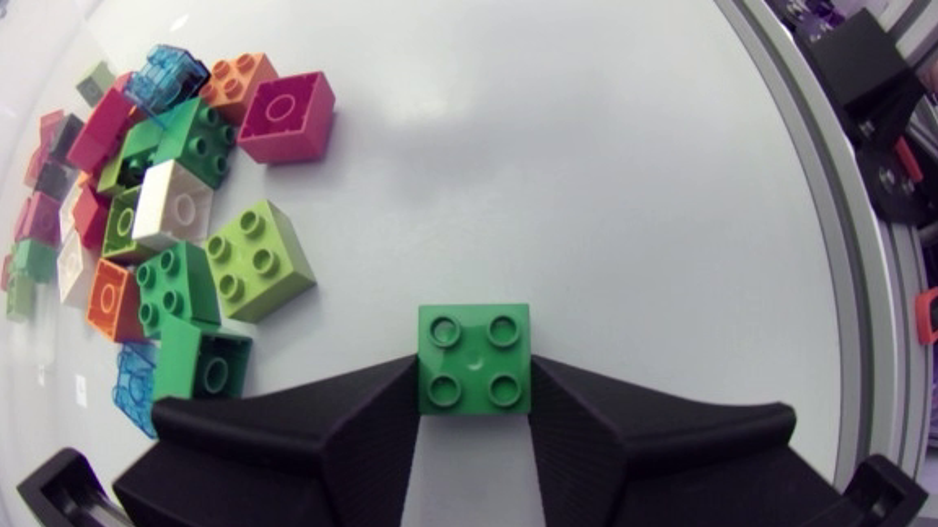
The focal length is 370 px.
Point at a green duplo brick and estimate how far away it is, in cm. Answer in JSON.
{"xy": [474, 358], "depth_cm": 10.1}
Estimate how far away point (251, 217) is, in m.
0.11
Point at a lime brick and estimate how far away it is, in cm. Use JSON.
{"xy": [259, 259], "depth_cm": 10.8}
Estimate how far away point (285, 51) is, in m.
0.16
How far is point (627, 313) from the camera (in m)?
0.12
